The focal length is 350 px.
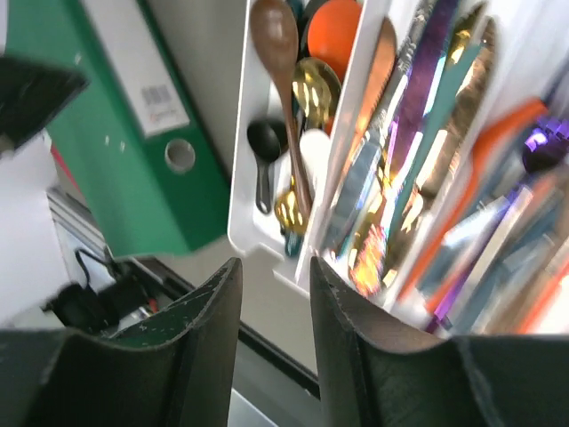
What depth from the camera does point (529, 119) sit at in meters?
0.188

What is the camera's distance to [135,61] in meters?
0.309

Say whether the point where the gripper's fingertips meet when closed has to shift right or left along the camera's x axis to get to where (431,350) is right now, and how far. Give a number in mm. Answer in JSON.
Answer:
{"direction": "right", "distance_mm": 20}

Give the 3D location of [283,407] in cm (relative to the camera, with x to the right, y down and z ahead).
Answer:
(-0.2, 26.4, 47.7)

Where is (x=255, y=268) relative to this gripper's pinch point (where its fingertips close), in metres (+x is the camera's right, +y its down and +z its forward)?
(-0.029, 0.039, 0.252)

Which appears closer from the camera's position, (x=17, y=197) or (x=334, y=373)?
(x=334, y=373)

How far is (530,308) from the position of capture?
0.230 meters

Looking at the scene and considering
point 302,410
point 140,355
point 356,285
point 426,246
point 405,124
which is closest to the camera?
point 140,355

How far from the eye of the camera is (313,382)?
42.4 cm

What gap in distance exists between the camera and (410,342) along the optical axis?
66 mm

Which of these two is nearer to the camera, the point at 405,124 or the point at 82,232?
the point at 405,124

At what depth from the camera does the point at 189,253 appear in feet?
1.055

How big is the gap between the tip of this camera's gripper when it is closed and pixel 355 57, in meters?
0.143

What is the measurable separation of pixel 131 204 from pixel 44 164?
17.08 inches

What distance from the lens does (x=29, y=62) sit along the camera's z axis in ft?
0.778

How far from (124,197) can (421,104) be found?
1.048 feet

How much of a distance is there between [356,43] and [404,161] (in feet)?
0.272

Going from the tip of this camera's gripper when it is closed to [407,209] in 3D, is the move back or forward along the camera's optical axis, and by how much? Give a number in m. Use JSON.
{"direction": "forward", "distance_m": 0.105}

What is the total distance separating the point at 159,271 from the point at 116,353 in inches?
21.03

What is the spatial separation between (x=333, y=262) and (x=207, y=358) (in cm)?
24.6

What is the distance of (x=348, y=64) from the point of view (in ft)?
0.747

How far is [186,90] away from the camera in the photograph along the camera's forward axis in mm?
351

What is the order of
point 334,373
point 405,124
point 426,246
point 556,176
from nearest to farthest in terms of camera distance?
point 334,373
point 556,176
point 405,124
point 426,246

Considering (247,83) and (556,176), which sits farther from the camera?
(247,83)

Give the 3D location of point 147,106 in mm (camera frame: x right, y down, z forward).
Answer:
(-123, -99, 311)

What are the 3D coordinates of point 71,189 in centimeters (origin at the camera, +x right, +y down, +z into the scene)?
(-39.7, -5.1, 64.3)

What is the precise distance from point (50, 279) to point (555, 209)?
942mm
